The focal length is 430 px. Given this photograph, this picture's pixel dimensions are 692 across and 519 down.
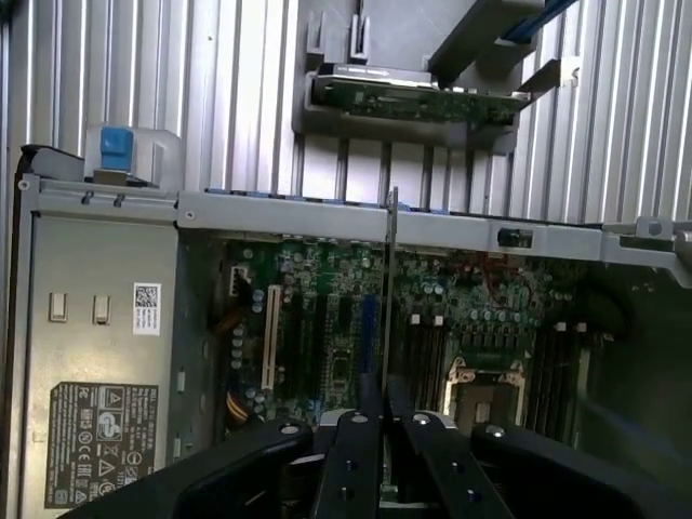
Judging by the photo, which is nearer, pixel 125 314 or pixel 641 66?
pixel 125 314

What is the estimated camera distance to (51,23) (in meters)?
0.345

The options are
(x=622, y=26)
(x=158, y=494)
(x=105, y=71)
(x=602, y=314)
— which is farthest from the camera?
(x=622, y=26)

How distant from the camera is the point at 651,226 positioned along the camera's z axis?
0.253 m

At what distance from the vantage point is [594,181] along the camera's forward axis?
41.3 centimetres

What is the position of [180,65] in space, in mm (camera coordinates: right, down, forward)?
(-140, -169, 358)

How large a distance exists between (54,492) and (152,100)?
29.3 cm

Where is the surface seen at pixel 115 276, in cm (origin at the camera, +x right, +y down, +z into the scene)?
(-11.2, 0.6, 20.5)

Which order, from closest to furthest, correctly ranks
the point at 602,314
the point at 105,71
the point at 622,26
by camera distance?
the point at 105,71 → the point at 602,314 → the point at 622,26

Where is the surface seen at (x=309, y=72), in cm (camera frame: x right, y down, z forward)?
(-2.8, -15.0, 33.1)

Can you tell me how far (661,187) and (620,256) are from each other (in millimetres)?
239

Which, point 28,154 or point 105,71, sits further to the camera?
point 105,71

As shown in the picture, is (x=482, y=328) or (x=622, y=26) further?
(x=622, y=26)

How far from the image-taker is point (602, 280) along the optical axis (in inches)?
14.75

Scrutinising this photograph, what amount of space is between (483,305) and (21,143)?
1.365 ft

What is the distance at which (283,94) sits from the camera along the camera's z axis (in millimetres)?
371

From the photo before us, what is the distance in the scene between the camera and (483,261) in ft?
1.242

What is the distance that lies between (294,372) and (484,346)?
17.2 cm

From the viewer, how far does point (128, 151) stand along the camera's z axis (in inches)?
8.21

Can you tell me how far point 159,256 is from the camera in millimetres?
208

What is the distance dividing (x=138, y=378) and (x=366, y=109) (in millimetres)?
257

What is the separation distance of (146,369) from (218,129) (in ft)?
0.752

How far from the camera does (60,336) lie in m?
0.204
